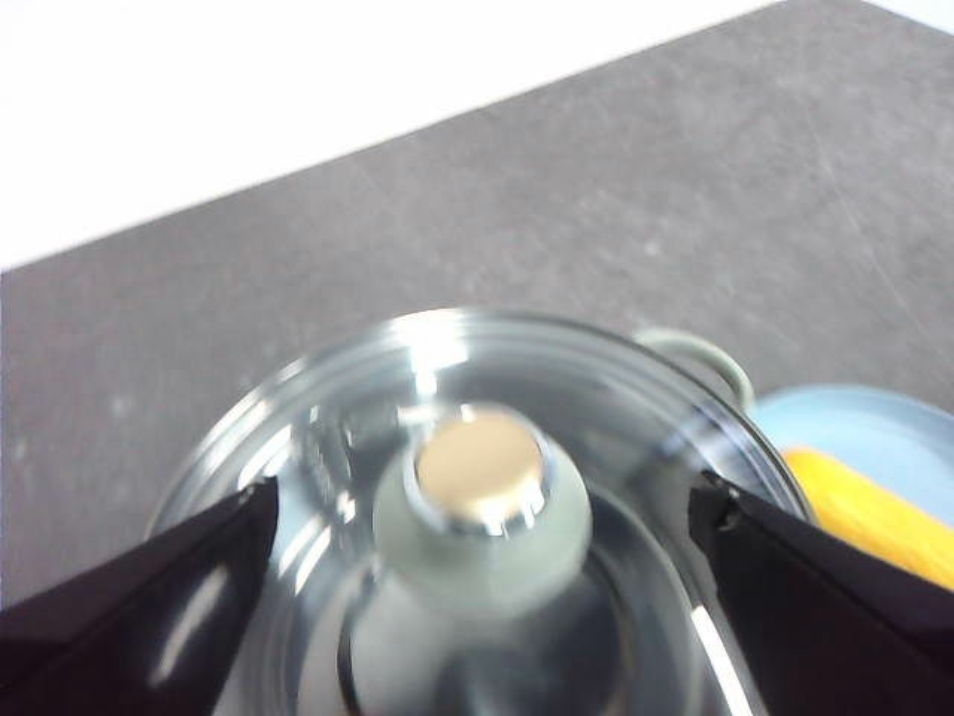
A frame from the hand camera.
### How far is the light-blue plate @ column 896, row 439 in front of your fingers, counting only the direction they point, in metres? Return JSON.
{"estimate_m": 0.260}

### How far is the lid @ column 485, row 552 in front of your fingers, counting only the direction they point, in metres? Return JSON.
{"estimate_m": 0.051}

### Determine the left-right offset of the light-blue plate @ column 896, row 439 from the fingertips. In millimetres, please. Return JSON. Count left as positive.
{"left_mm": -251}

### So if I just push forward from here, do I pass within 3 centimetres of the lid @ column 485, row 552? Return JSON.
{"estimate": false}

